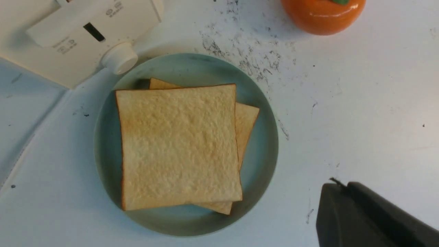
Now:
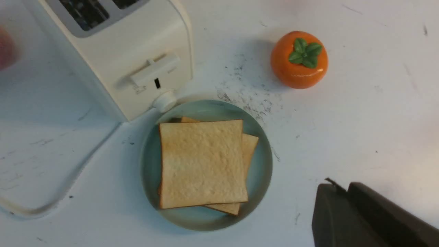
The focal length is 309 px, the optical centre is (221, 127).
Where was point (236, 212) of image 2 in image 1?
[227, 211]
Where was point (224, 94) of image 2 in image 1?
[212, 42]
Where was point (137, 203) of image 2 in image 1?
[95, 197]
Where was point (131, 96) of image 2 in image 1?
[53, 58]
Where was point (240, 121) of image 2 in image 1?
[233, 87]
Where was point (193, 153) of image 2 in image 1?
[166, 134]
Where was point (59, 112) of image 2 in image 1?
out of view
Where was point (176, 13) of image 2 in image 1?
out of view
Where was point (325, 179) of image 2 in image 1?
[350, 161]
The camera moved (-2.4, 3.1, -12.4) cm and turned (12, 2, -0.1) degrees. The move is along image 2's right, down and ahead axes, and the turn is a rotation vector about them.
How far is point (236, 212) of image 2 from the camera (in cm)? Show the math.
Match in image 1: (227, 211)
Lens distortion: small
Without the rotation = (227, 211) rotated by (-12, -2, 0.1) degrees = (216, 286)
Disparity in y = 286 − 212 = 74 px
Pixels from centre = 286 − 127 = 159 px
Depth = (focal length × move down − pixels from centre × move ahead) / disparity = (309 × 3.1 − 159 × (-12.4)) / 74 = (957.9 − (-1971.6)) / 74 = 2929.5 / 74 = 39.6 cm
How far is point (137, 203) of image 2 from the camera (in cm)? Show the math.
Match in image 1: (95, 197)
Lens distortion: small
Without the rotation = (95, 197) rotated by (-12, -2, 0.1) degrees = (72, 271)
Disparity in y = 271 − 203 = 68 px
Pixels from centre = 271 − 127 = 144 px
Depth = (focal length × move down − pixels from centre × move ahead) / disparity = (309 × 3.1 − 144 × (-12.4)) / 68 = (957.9 − (-1785.6)) / 68 = 2743.5 / 68 = 40.3 cm
